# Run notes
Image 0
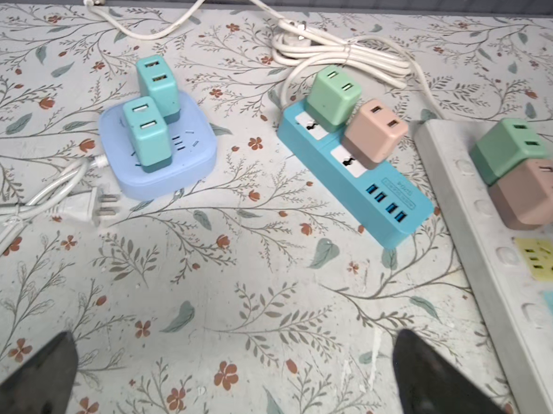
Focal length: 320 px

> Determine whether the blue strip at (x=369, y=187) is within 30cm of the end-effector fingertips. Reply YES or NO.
YES
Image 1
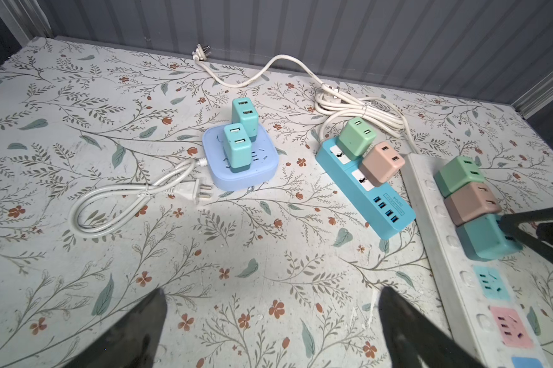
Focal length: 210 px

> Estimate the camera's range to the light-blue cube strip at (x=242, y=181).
28.7cm
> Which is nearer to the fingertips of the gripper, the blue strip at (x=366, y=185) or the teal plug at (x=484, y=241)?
the blue strip
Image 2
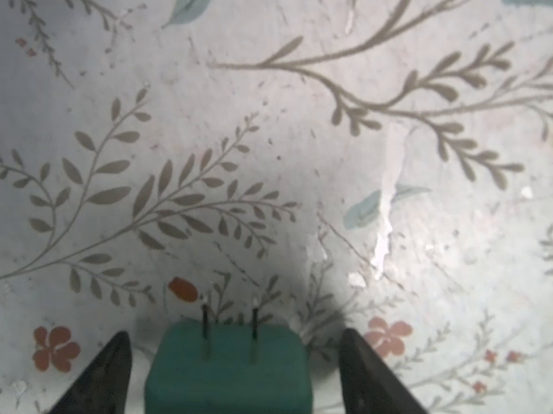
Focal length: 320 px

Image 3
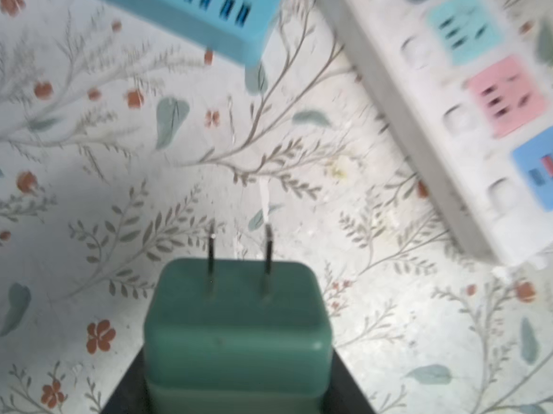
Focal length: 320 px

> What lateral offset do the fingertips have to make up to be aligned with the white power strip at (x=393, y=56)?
8.9cm to the right
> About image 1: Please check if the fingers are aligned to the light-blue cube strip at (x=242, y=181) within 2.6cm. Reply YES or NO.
NO
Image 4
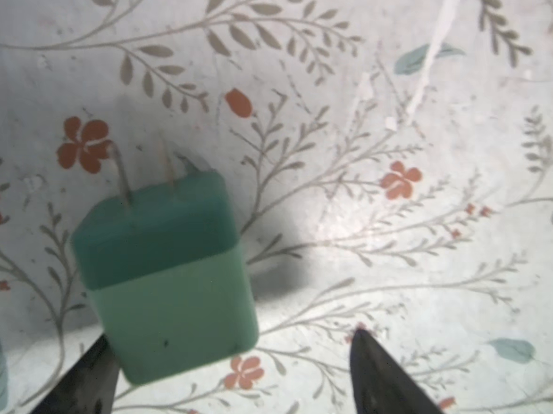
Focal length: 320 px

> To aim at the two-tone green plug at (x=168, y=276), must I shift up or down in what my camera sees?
up
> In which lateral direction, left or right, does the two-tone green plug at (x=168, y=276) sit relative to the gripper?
left
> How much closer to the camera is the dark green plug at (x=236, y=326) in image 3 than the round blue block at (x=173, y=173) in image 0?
21.1cm
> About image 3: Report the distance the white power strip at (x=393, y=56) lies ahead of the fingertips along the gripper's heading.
11.9cm
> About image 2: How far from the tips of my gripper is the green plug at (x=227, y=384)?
1.8cm
